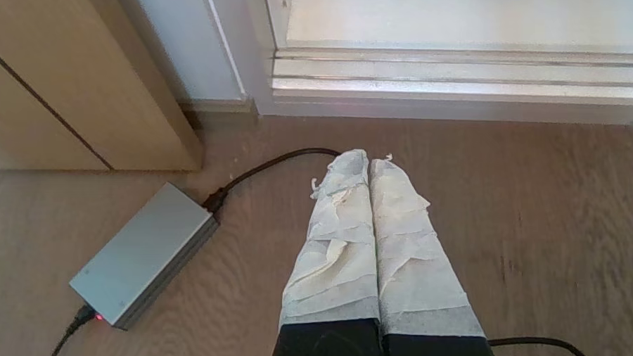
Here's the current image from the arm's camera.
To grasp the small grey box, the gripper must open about 10.9 centimeters.
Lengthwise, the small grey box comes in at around 20.7 centimeters.
